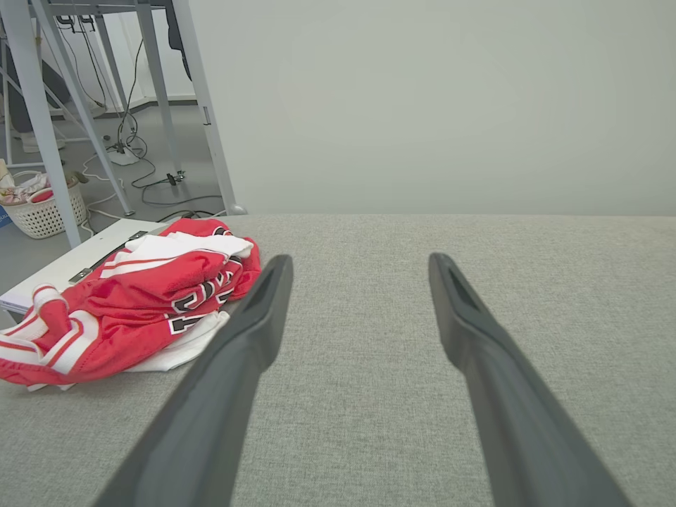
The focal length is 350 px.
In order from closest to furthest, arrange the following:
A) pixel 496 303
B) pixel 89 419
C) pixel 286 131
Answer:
pixel 89 419, pixel 496 303, pixel 286 131

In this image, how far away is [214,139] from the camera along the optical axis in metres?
0.680

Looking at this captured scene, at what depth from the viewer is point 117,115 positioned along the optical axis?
2.354 meters

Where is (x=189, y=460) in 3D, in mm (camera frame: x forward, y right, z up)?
(56, -24, -34)

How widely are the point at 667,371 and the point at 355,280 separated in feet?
0.824

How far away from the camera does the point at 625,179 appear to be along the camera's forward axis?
59.5cm

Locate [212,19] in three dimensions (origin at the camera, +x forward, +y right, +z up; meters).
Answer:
(0.556, -0.210, 0.392)

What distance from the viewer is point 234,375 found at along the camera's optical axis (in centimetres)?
6.9

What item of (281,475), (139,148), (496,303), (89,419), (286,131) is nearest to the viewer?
(281,475)

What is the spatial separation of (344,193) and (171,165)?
1404 mm

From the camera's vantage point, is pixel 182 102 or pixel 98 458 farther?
pixel 182 102

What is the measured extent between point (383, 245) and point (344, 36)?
375mm

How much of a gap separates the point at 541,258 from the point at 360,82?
0.412 metres

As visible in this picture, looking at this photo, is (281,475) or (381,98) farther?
(381,98)

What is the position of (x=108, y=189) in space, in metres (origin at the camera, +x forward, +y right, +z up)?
(1.498, -1.003, 0.280)

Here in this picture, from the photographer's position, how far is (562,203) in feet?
2.094

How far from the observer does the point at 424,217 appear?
455 mm

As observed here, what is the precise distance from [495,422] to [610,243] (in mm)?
421

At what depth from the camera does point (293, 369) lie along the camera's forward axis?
0.263 metres

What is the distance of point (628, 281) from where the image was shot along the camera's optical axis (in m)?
0.314

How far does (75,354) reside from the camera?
0.760 feet

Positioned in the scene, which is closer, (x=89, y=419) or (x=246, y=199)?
(x=89, y=419)

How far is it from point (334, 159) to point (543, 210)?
42.0 cm
